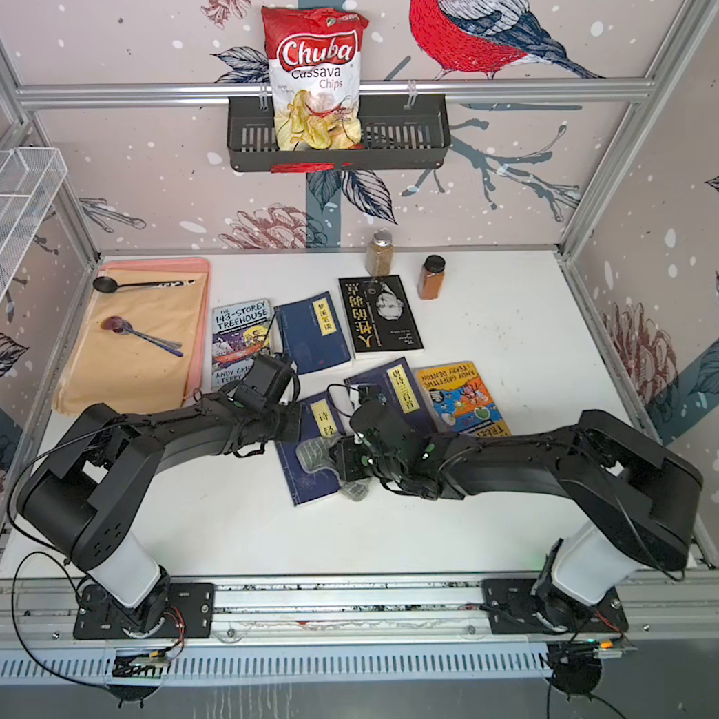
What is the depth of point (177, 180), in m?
1.12
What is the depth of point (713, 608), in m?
0.76
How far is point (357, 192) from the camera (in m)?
1.18
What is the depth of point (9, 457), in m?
0.94
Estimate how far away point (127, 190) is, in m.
1.11
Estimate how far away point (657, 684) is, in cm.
69.9
